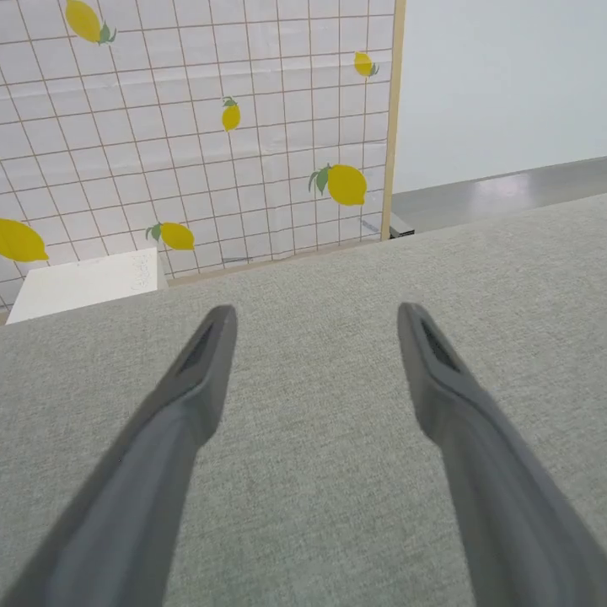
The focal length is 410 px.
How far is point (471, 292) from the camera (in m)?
0.243
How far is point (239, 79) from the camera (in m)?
0.641
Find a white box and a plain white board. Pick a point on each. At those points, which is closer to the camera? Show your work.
White box: pixel (89, 283), depth ≈ 67.6 cm
Plain white board: pixel (549, 75), depth ≈ 101.3 cm
Depths: 67.6 < 101.3
Answer: white box
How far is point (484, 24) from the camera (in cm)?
88.9
